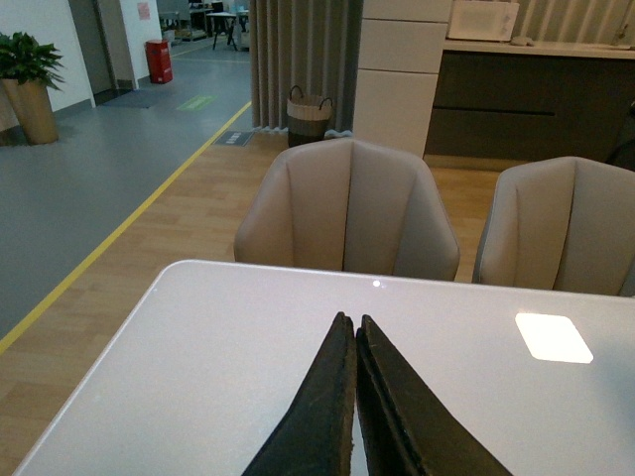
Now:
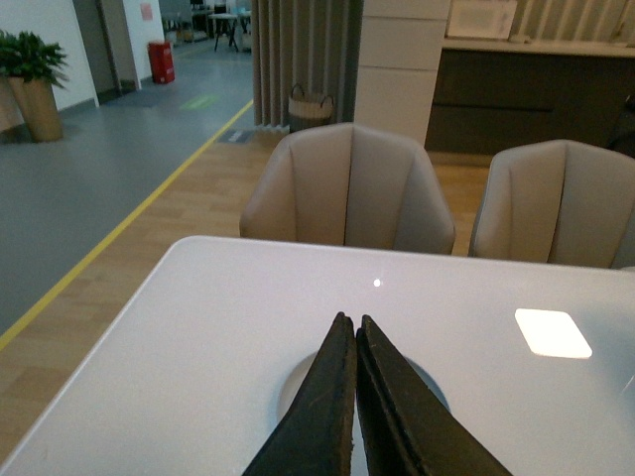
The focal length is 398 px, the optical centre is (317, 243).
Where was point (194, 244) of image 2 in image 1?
[187, 267]
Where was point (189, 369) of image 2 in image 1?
[177, 416]
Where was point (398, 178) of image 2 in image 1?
[399, 197]
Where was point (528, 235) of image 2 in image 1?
[534, 256]
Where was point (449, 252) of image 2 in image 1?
[453, 275]
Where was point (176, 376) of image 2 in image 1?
[163, 424]
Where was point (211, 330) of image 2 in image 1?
[202, 369]
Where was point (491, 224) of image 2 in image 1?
[497, 246]
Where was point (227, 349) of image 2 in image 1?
[218, 392]
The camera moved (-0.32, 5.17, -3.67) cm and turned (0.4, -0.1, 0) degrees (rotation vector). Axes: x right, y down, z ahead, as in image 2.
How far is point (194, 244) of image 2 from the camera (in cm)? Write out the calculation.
Match in image 1: (187, 267)
Lens distortion: small
With the camera's turn undone = (187, 267) rotated by (-0.4, 0.1, 0) degrees = (188, 270)
Shift in y = 270 - 244 = 26 px
Pixels from centre = 270 - 243 = 27 px
Depth = (focal length · move down - pixels from centre · move ahead) / shift = (398 · 5.17 - 27 · (-3.67)) / 26 = (2057.66 - (-99.09)) / 26 = 2156.75 / 26 = 83.0 cm
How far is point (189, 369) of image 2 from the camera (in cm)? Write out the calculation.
Match in image 1: (177, 416)
Lens distortion: small
With the camera's turn undone = (177, 416) rotated by (-0.4, 0.1, 0) degrees = (177, 419)
Shift in y = 419 - 369 = 50 px
Pixels from centre = 419 - 243 = 176 px
Depth = (focal length · move down - pixels from centre · move ahead) / shift = (398 · 5.17 - 176 · (-3.67)) / 50 = (2057.66 - (-645.92)) / 50 = 2703.58 / 50 = 54.1 cm
